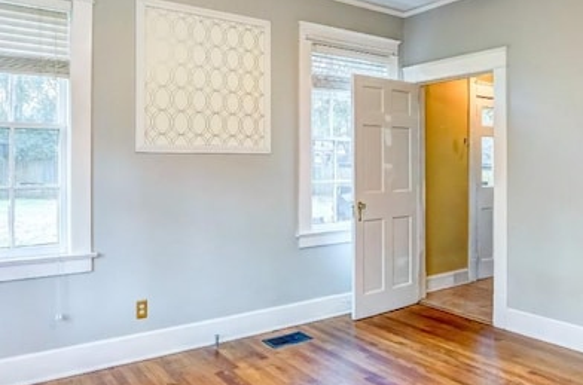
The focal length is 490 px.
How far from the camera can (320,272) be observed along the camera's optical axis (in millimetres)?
4128

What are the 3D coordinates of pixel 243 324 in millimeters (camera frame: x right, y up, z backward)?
(-359, -985, -3698)

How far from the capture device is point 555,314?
353 cm

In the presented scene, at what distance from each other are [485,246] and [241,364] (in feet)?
11.1

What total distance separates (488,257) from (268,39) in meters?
3.51

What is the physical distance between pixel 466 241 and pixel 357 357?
2.49m

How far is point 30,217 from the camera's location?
296 centimetres

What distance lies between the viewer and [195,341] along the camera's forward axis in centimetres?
349

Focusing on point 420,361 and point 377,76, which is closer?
point 420,361

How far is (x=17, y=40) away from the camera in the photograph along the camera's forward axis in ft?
9.27

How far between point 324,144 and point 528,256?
1.82 meters

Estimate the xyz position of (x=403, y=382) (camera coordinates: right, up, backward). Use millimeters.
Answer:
(662, -1119, -2915)

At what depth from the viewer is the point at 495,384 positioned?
2869 mm

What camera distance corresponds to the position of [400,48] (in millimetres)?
4604

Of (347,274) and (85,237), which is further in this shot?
(347,274)

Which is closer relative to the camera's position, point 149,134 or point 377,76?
point 149,134

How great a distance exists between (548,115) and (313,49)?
1863mm

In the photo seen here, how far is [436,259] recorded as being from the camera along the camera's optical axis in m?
5.00

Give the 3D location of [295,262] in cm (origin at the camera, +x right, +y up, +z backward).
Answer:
(3, -56, -398)

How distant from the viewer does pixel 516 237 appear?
375cm

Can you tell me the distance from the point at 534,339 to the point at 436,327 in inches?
27.4
